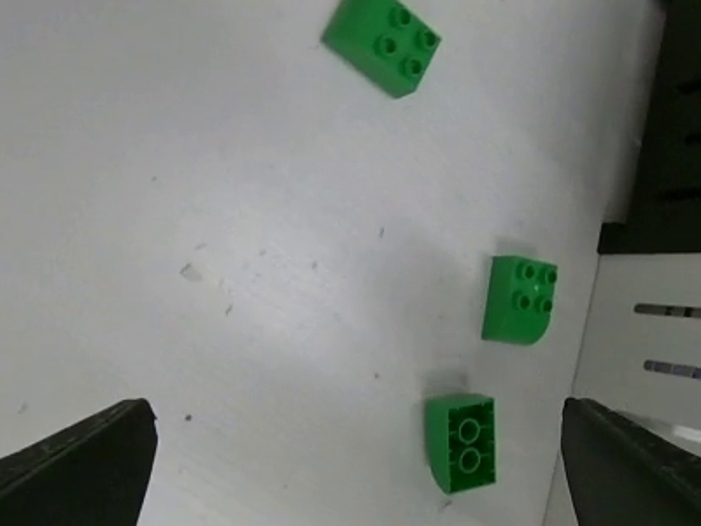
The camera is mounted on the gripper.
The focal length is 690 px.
length (the green lego at (372, 32)): 50 millimetres
the green lego at (372, 32) est. width: 35 millimetres
